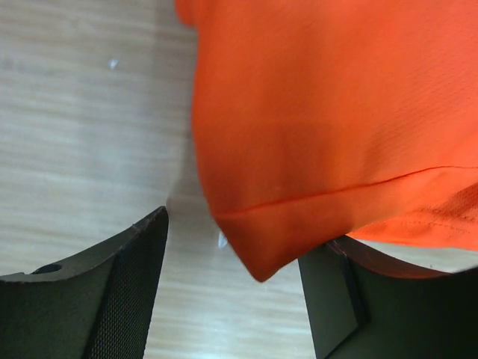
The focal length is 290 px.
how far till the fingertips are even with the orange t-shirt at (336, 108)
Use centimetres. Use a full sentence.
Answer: The along-axis distance from the fingertips to the orange t-shirt at (336, 108) works out to 2.5 cm.
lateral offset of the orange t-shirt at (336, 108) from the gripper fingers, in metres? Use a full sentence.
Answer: The horizontal offset in the image from the tool tip to the orange t-shirt at (336, 108) is 0.046 m right.
